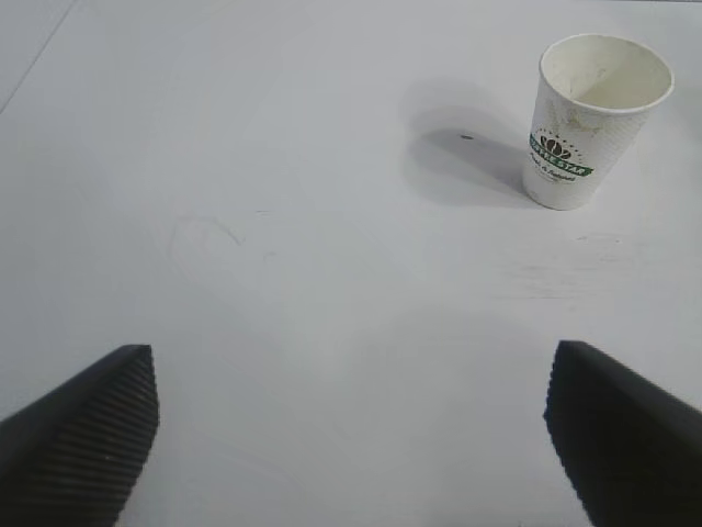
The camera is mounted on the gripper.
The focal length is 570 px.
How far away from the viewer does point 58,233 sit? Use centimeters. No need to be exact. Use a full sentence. The estimated depth of point 58,233 from the camera is 46 centimeters.
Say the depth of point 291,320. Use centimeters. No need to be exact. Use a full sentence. Point 291,320 has a depth from the camera of 41 centimeters.
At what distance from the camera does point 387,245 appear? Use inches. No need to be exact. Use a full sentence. Seen from the camera, point 387,245 lies at a depth of 18 inches.
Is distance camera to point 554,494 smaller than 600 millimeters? Yes
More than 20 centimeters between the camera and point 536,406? Yes
